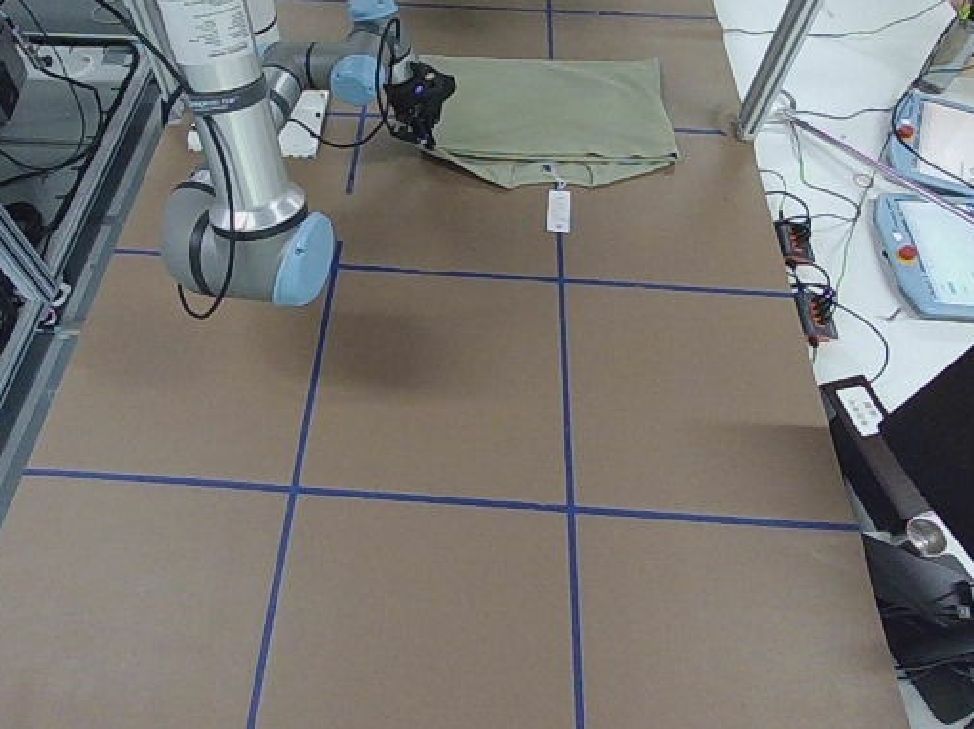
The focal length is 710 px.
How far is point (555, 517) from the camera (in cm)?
99.7
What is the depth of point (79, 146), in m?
2.424
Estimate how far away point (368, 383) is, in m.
1.115
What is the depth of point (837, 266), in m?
1.367
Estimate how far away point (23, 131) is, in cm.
247.9
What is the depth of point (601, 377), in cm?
112.1
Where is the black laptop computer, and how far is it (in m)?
(961, 444), 0.881 m
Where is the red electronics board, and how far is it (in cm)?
(793, 236), 137.6 cm
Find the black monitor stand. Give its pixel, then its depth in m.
(940, 624), 0.973 m
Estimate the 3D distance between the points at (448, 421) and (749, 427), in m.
0.457
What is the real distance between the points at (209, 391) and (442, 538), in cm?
43.0
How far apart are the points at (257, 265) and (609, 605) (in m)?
0.633
